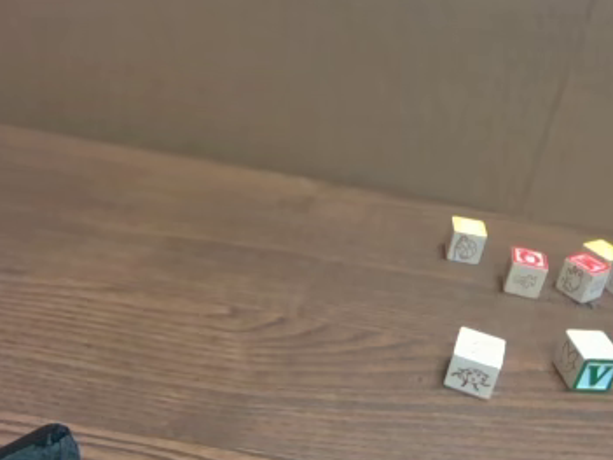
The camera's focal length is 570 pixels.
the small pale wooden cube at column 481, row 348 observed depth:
0.355 m.
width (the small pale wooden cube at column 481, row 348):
0.029 m.
